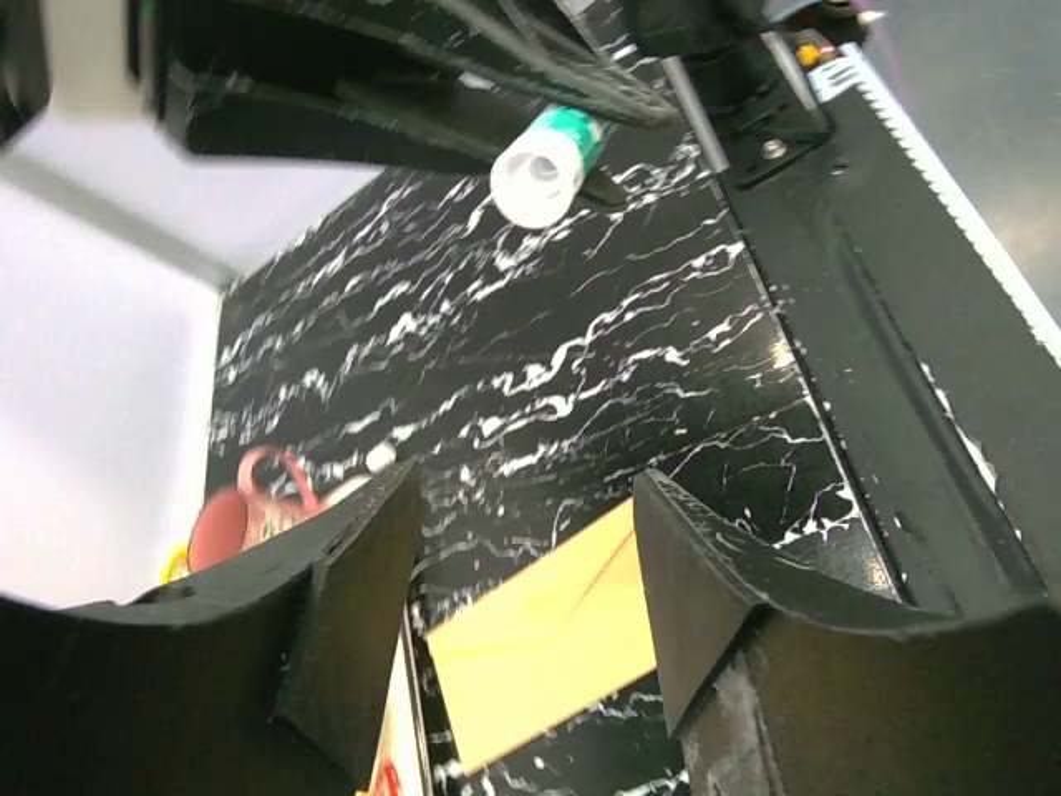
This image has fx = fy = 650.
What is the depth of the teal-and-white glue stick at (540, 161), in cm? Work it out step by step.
True size: about 1.9 cm
Edge pixels: (511, 144), (581, 184)
Apparent size = sqrt((581 - 511)^2 + (184 - 144)^2) = 81 px
Depth = focal length * true size / apparent size = 650 * 1.9 / 81 = 15.2 cm
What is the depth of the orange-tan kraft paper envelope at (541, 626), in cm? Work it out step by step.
True size: about 10.9 cm
Edge pixels: (513, 577), (587, 705)
Apparent size = sqrt((587 - 513)^2 + (705 - 577)^2) = 148 px
Depth = focal length * true size / apparent size = 650 * 10.9 / 148 = 47.9 cm
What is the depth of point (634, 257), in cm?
55.1
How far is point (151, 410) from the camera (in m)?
0.845
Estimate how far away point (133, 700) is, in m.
0.052
